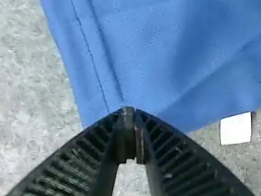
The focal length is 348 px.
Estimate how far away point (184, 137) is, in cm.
10.9
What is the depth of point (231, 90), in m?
0.161
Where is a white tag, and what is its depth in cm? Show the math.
Pixel: (236, 128)
Edge pixels: (219, 128), (251, 128)
Apparent size = 251 - 219 = 32 px
Physical size: about 1.5 cm
Depth = focal length * physical size / apparent size = 348 * 1.5 / 32 = 16.3 cm
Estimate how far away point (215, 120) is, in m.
0.163
